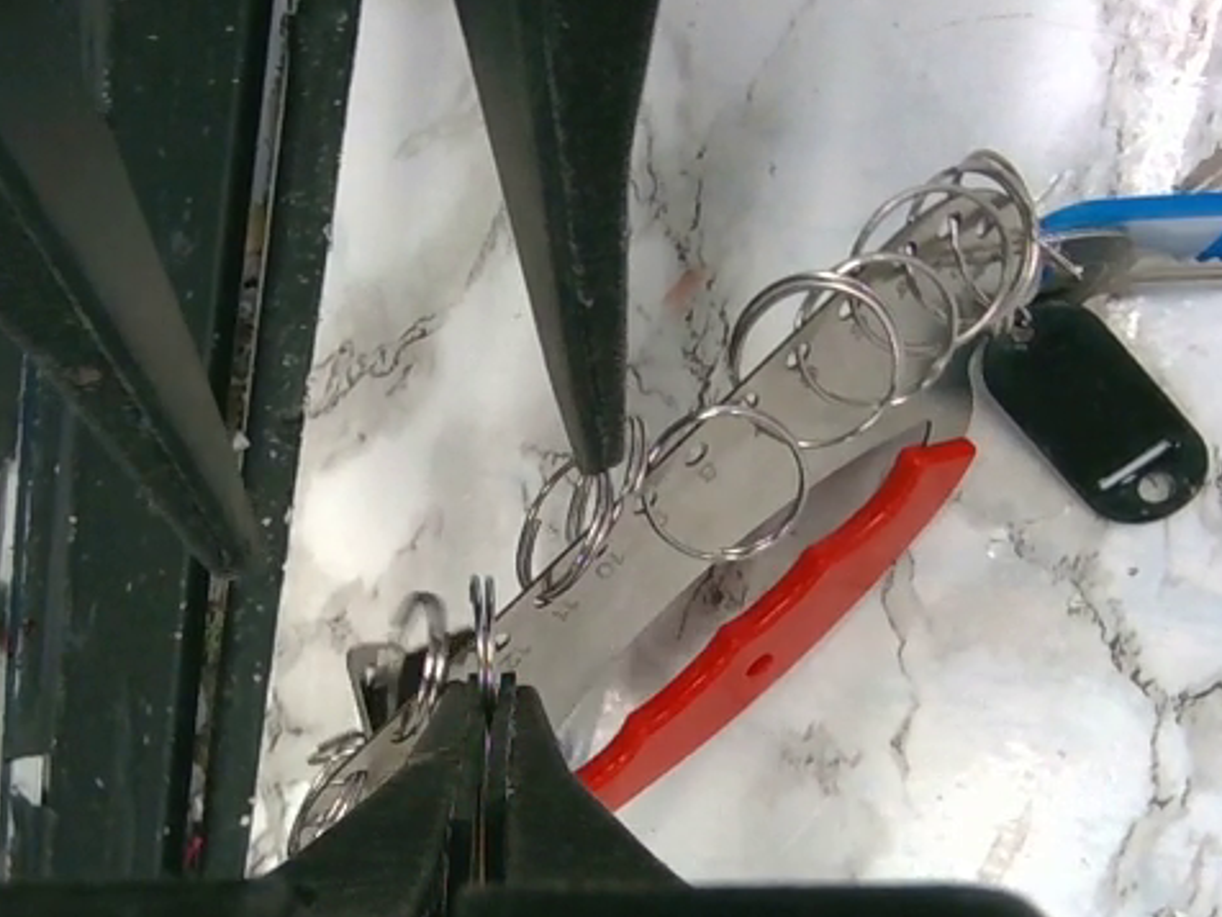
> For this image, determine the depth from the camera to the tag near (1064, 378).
185 millimetres.
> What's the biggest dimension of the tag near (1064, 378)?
44 millimetres.
